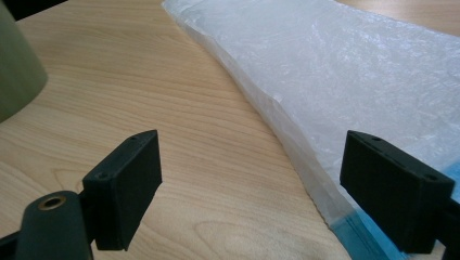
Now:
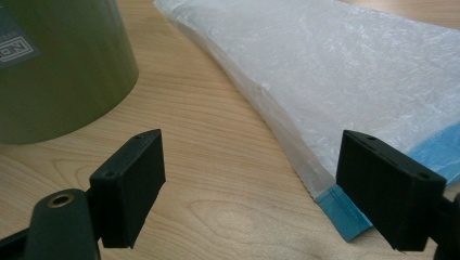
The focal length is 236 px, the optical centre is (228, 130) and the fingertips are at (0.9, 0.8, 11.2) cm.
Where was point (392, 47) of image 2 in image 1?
[411, 59]
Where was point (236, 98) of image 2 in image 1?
[245, 109]
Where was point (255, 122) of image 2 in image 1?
[265, 137]
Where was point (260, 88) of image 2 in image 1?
[272, 100]
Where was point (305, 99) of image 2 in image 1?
[318, 113]
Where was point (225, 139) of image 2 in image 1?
[233, 154]
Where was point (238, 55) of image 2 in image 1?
[248, 63]
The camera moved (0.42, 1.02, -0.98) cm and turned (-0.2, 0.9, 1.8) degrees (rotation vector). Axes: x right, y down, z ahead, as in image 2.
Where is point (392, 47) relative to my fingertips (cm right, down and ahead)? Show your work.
In image 1: (411, 59)
Lens distortion: small
With the camera's turn undone = (411, 59) rotated by (0.2, -0.9, -1.8) degrees = (403, 53)
Shift in x = 403 − 392 = 11 px
Pixels from centre = 403 − 228 = 175 px
Depth = (focal length × move right − pixels from centre × move ahead) / shift = (236 × 0.42 − 175 × (-0.98)) / 11 = (99.12 − (-171.5)) / 11 = 270.62 / 11 = 24.6 cm
Right of the camera ≈ 17.2 cm
Down from the camera ≈ -8.8 cm
Offset = (right, down, depth) − fingertips = (17.2, -8.8, 24.6) − (0.9, 0.8, 11.2) = (16.3, -9.6, 13.4) cm
Between the fingers? no
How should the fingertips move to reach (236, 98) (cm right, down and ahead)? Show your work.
In image 1: (245, 109)
Lens distortion: small
With the camera's turn undone = (245, 109) rotated by (0.2, -0.9, -1.8) degrees = (241, 108)
Shift in y = 108 − 98 = 10 px
Pixels from centre = 108 − 130 = -22 px
Depth = (focal length × move down − pixels from centre × move ahead) / shift = (236 × 1.02 − (-22) × (-0.98)) / 10 = (240.72 − 21.56) / 10 = 219.16 / 10 = 21.9 cm
Right of the camera = (x − centre x) × depth / focal length = (236 − 228) × 21.9 / 236 = 0.7 cm
Down from the camera = (y − centre y) × depth / focal length = (98 − 130) × 21.9 / 236 = -3.0 cm
Offset = (right, down, depth) − fingertips = (0.7, -3.0, 21.9) − (0.9, 0.8, 11.2) = (-0.2, -3.8, 10.7) cm
Between the fingers? no
